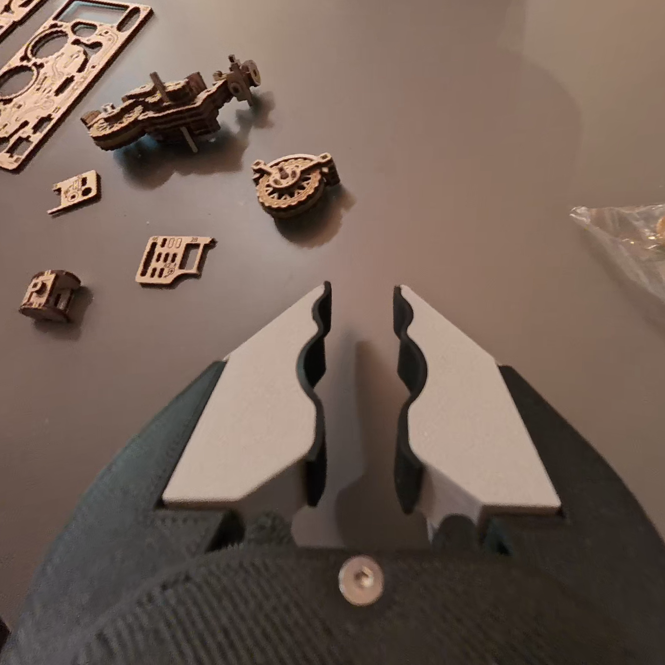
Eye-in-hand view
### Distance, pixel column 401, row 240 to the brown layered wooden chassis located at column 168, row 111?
14.8 centimeters.

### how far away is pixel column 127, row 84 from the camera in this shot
27.4 centimeters.

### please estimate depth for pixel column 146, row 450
7.6 centimeters.

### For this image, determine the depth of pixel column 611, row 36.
18.8 centimeters.

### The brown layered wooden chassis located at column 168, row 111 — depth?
21.1 centimeters.

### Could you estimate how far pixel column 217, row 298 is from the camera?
19.3 centimeters.

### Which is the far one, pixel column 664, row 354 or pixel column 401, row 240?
Pixel column 401, row 240.

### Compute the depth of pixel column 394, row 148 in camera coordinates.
19.8 centimeters.

